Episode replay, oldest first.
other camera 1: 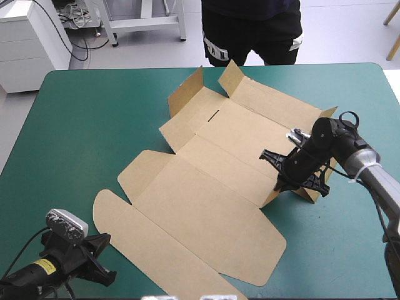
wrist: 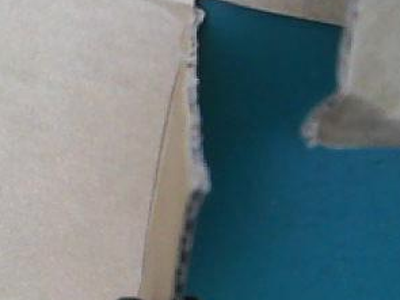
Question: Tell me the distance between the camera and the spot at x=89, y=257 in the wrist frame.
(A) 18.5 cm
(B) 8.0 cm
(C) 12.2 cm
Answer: A

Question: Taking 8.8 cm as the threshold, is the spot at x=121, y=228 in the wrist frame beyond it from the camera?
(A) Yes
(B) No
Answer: A

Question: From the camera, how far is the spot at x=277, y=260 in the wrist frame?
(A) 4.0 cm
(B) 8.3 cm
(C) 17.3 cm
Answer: C

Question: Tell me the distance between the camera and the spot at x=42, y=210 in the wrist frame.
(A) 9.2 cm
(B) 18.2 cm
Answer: B

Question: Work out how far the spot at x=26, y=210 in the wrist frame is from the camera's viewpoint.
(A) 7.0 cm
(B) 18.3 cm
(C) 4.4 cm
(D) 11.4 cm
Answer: B

